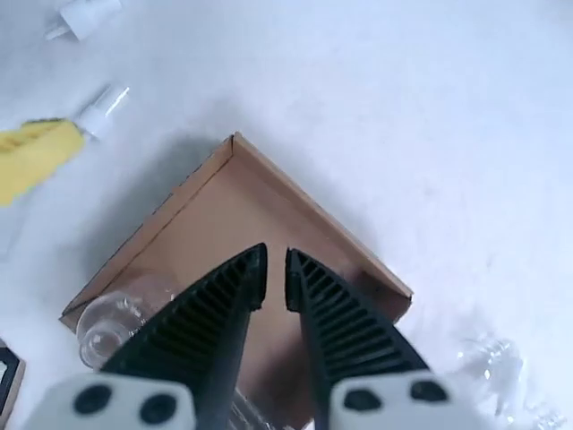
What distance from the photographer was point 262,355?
292 mm

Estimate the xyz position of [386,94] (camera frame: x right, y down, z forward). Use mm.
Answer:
(71, -94, 314)

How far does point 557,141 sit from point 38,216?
40.0 cm

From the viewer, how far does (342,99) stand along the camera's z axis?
12.18 inches

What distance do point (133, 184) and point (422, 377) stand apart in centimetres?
25.7

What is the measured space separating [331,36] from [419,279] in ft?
0.653

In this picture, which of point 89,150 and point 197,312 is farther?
point 89,150

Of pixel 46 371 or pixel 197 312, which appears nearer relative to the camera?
pixel 197 312

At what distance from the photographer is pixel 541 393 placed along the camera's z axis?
0.318 metres

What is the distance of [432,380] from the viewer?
8.0 centimetres

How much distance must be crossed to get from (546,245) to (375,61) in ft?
0.657

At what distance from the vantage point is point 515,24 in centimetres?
32.9

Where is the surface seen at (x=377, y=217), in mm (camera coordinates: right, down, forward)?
(64, 2, 309)

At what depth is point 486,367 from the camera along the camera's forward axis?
12.38 inches

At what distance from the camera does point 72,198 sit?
284mm

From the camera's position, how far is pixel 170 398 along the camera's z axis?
0.075 meters

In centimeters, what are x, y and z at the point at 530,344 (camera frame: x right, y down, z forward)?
(18.6, 10.2, 32.0)

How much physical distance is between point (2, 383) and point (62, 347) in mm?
39

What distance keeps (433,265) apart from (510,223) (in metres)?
0.072

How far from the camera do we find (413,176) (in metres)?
0.314
